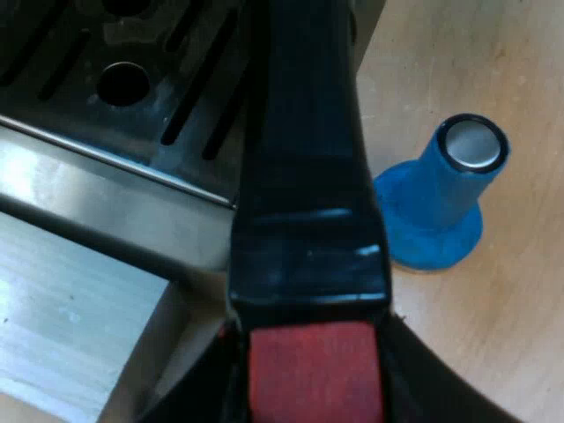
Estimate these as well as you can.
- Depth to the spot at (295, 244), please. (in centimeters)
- It's about 8.7 centimeters away.
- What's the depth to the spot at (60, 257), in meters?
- It's 0.173 meters away.
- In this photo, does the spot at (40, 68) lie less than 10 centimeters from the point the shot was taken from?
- no
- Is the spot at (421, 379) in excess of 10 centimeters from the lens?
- no
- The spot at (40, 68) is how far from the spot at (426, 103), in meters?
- Roughly 0.171 meters.
